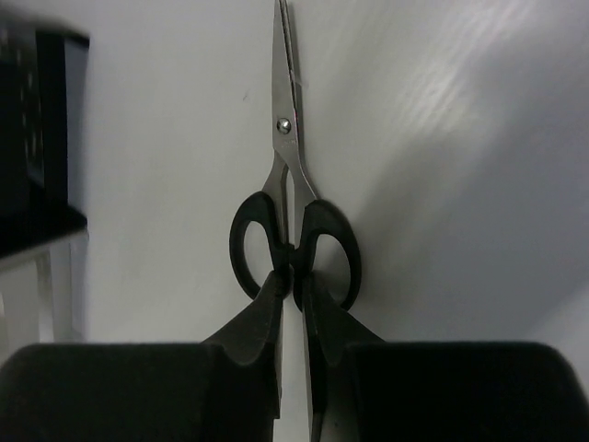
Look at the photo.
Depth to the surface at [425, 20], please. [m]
0.102 m
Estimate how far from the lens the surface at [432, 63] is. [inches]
4.1 in
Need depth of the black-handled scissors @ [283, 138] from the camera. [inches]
5.2 in
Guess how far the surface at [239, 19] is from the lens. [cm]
12.8 cm
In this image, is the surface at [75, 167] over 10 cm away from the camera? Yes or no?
yes
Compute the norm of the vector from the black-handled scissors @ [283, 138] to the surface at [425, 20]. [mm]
57 mm
